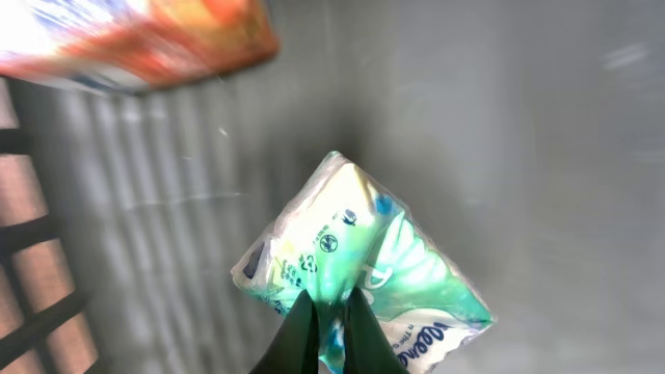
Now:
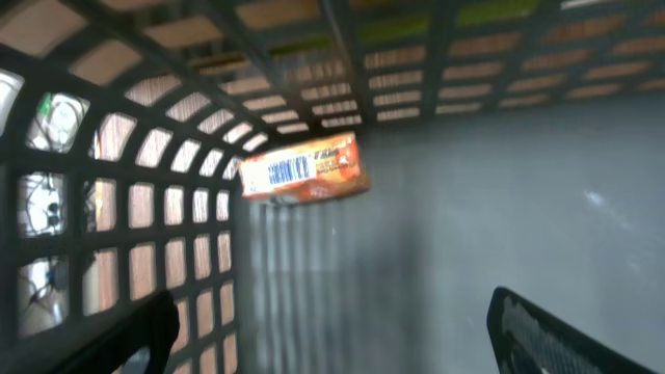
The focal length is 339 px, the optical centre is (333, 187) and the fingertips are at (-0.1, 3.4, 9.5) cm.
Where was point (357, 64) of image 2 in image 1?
out of view
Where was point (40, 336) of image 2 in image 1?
out of view
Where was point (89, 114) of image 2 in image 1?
out of view
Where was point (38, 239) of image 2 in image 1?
out of view
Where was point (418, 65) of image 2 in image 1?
out of view
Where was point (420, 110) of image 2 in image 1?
out of view
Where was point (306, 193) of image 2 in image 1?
[149, 61]
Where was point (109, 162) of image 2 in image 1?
out of view
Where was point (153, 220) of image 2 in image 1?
out of view
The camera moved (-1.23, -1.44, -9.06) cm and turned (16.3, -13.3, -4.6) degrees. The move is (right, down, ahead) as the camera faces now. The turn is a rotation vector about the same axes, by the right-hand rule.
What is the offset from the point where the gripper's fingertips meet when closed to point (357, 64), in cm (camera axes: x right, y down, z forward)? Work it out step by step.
Same point in image 1: out of view, so can't triangulate
Depth by eye ≈ 15.0 cm
Right of the camera = (x - centre x) · depth / focal length = (357 - 333) · 15.0 / 339 = 1.1 cm
Down from the camera = (y - centre y) · depth / focal length = (64 - 187) · 15.0 / 339 = -5.4 cm
Offset = (right, down, depth) - fingertips = (1.1, -5.4, 15.0) - (-0.1, 3.4, 9.5) = (1.2, -8.8, 5.5) cm
Between the fingers? no
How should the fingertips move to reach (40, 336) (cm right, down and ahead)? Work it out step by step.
Same point in image 1: out of view, so can't triangulate
Depth by eye ≈ 11.9 cm
Right of the camera = (x - centre x) · depth / focal length = (40 - 333) · 11.9 / 339 = -10.3 cm
Down from the camera = (y - centre y) · depth / focal length = (336 - 187) · 11.9 / 339 = 5.2 cm
Offset = (right, down, depth) - fingertips = (-10.3, 5.2, 11.9) - (-0.1, 3.4, 9.5) = (-10.2, 1.8, 2.4) cm
Between the fingers? no
